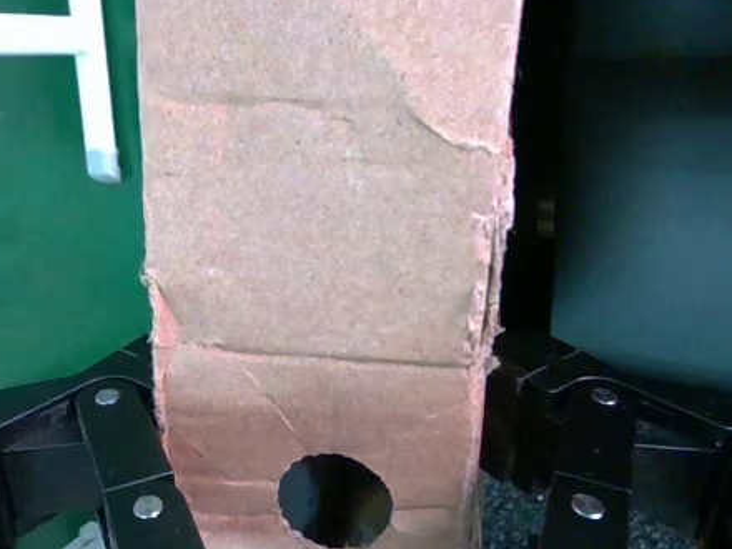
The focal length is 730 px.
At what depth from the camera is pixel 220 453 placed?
12.5 centimetres

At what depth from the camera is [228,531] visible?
12.9cm

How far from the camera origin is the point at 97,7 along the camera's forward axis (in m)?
1.01

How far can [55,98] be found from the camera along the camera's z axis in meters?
1.12

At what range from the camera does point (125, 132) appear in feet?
3.57

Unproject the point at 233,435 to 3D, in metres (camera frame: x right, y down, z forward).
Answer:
(-0.023, 0.028, 0.124)

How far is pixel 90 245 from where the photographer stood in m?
1.21

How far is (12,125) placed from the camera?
3.849 ft

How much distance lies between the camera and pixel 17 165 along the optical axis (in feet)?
3.94

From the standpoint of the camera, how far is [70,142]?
1138mm
